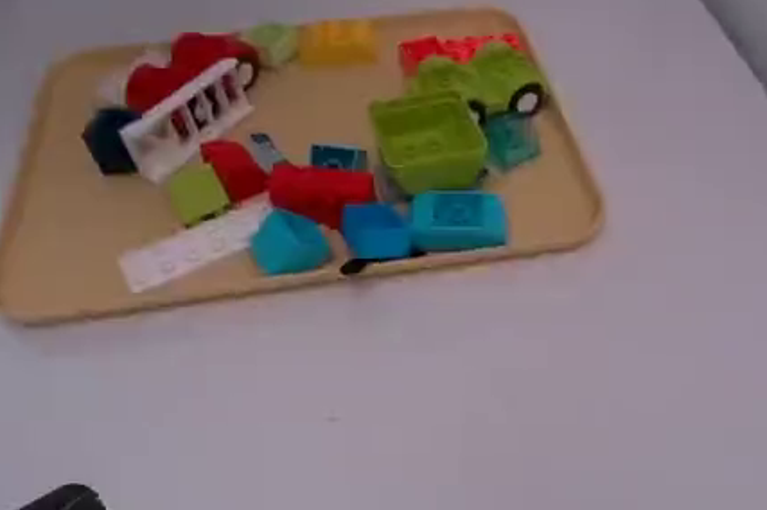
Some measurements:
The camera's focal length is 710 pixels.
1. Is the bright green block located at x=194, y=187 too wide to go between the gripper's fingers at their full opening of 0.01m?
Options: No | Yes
Yes
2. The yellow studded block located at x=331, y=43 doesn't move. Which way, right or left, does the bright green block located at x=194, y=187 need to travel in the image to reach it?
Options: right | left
right
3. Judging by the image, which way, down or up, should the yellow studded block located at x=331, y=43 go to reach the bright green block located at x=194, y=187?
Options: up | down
down
